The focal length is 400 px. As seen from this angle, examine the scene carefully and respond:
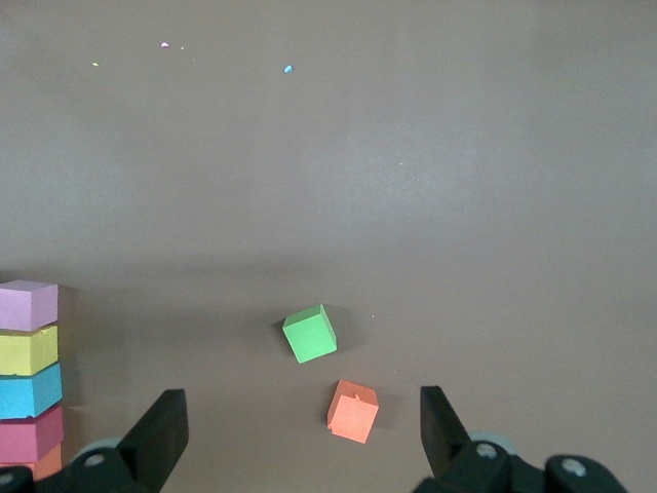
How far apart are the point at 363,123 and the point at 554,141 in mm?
296

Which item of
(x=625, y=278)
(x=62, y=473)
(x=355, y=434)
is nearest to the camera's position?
(x=62, y=473)

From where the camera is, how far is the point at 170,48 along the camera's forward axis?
0.59m

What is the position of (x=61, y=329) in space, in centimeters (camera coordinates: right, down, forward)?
(-43.3, 13.0, 63.1)

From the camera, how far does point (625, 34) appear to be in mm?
593

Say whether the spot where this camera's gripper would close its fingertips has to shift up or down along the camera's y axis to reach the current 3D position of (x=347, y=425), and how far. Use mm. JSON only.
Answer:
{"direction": "down", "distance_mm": 203}

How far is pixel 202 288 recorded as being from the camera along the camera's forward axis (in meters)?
0.62

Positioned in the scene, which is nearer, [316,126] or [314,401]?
[316,126]

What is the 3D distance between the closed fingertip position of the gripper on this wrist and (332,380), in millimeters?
502

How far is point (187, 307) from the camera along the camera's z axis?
0.63 m

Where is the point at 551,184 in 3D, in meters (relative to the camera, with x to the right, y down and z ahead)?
(0.344, -0.099, 0.614)

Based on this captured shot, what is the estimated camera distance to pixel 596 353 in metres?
0.64

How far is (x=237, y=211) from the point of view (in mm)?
615

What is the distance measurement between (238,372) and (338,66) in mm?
502

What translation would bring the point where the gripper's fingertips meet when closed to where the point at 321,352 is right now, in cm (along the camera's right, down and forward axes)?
(-0.2, 9.2, 41.2)

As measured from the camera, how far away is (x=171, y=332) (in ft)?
2.07

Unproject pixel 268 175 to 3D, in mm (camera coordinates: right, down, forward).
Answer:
(-96, -112, 611)

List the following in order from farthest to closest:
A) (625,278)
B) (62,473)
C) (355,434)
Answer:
(625,278), (355,434), (62,473)

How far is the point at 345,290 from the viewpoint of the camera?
62.8 centimetres

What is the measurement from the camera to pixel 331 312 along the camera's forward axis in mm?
631

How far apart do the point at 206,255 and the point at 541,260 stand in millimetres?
527

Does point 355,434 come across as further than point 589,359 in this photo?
No

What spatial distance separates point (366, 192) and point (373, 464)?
44.8 centimetres

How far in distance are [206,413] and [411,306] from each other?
375mm

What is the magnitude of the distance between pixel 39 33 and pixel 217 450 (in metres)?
0.70

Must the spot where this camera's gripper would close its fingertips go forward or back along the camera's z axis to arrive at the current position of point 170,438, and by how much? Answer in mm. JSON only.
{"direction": "back", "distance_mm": 28}

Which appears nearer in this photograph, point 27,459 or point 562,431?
point 27,459
